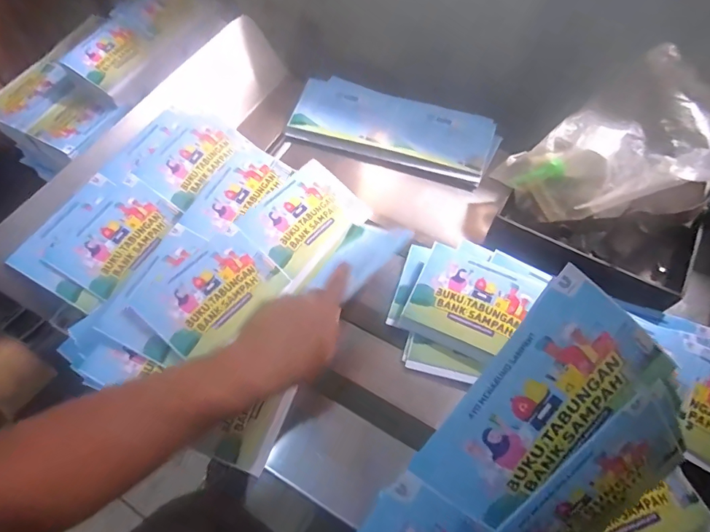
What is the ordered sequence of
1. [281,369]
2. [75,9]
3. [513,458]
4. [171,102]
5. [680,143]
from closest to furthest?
[513,458] → [281,369] → [680,143] → [171,102] → [75,9]

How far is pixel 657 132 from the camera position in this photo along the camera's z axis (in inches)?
20.55

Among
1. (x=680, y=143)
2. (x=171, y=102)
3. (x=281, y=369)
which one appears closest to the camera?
(x=281, y=369)

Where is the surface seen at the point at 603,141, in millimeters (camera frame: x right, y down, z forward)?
(310, -156, 542)

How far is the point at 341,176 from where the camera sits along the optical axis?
2.182ft

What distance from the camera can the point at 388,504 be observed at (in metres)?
0.253

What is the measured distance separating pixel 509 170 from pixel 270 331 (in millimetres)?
396

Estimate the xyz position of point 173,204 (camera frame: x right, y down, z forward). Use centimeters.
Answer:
(-25.5, -8.7, 61.1)

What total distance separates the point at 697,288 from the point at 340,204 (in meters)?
0.501

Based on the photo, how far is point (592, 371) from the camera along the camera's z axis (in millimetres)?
264

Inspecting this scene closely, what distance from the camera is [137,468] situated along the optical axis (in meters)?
0.313

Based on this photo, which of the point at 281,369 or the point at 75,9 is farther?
the point at 75,9

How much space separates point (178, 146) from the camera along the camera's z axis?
0.632 metres

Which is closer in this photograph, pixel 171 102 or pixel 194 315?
pixel 194 315

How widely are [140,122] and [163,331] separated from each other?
317 mm

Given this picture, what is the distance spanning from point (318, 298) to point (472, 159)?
0.366m

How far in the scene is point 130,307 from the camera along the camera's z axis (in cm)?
49.8

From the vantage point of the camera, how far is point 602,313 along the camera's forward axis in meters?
0.262

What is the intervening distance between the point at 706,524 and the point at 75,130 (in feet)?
3.490

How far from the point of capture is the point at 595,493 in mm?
271

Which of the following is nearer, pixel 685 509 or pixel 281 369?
pixel 281 369

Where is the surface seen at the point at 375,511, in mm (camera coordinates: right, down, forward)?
(12, 143, 253)

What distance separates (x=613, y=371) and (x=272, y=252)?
0.402 m
